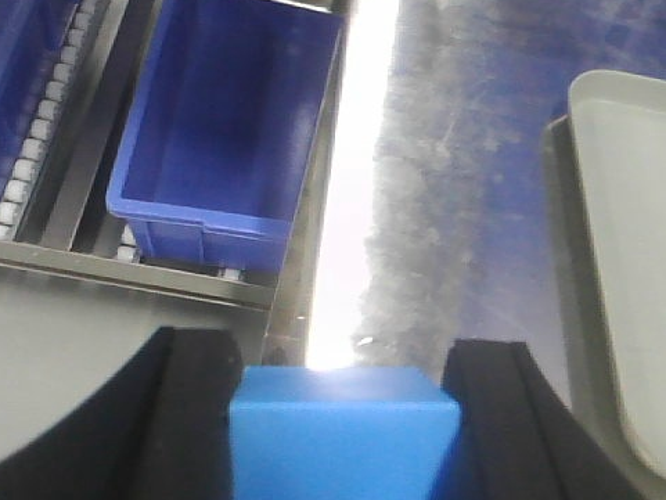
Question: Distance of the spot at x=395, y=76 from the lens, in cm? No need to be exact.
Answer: 39 centimetres

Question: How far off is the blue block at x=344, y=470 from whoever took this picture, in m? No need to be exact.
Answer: 0.09 metres

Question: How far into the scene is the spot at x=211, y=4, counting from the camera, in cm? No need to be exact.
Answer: 103 centimetres

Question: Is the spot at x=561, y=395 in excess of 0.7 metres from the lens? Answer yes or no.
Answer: no

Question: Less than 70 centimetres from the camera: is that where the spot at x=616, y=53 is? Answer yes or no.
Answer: yes

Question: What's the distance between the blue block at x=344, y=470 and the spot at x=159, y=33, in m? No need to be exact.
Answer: 0.83 metres

